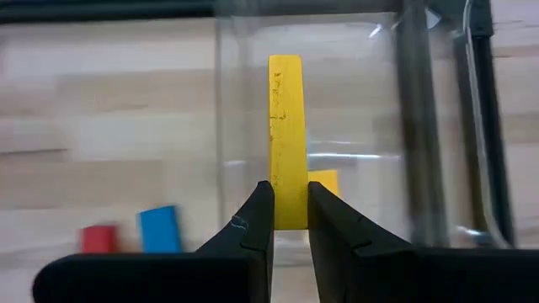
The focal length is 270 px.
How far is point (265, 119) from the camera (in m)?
0.262
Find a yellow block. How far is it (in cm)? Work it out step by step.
Location: (287, 144)
Endpoints: (269, 143), (305, 141)
Size in the image = sqrt((305 - 269)^2 + (143 - 141)^2) = 36 px
Real size: about 1.5 cm
Distance from the camera = focal length * real size / size in the image = 270 * 1.5 / 36 = 11.2 cm
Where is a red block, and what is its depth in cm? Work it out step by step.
Location: (99, 241)
Endpoints: (82, 239), (116, 239)
Size in the image = 116 - 82 = 34 px
Real size: about 2.9 cm
Distance from the camera = focal length * real size / size in the image = 270 * 2.9 / 34 = 23.0 cm
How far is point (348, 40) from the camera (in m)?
0.269
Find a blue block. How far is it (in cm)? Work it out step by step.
Location: (157, 221)
Endpoints: (141, 234), (179, 228)
Size in the image = sqrt((179 - 141)^2 + (234 - 228)^2) = 38 px
Real size: about 3.3 cm
Distance from the camera = focal length * real size / size in the image = 270 * 3.3 / 38 = 23.4 cm
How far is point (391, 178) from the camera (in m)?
0.255
